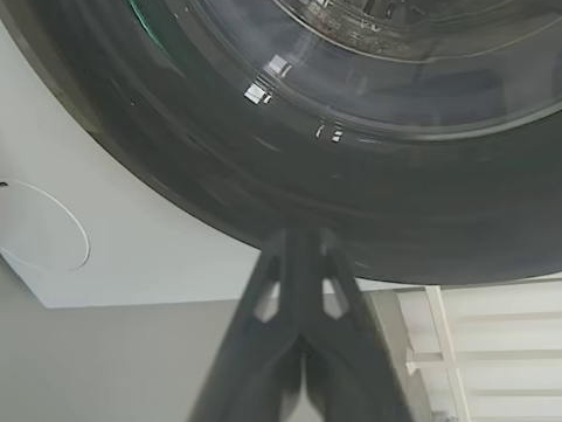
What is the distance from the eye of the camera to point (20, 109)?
403mm

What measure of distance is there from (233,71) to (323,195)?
92 mm

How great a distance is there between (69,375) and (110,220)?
23.8cm

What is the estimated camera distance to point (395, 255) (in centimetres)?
35.7

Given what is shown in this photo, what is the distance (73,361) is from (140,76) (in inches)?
16.14

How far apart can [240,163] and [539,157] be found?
0.557 feet

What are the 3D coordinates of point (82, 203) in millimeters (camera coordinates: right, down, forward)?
(-152, -6, 457)

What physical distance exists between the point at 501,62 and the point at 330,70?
9.9 cm

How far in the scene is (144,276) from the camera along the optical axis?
1.630 ft

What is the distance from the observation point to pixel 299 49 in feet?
1.114

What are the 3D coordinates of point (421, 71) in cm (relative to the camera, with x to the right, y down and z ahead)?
(8.3, -8.1, 32.7)

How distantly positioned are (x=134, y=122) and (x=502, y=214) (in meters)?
0.217

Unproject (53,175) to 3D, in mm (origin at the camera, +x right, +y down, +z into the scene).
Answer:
(-170, -27, 442)

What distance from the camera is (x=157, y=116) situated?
12.85 inches

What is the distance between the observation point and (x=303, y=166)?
0.342 m

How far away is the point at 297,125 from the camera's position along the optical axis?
1.089 feet

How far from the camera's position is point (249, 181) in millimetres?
349

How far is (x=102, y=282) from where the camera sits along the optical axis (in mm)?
517
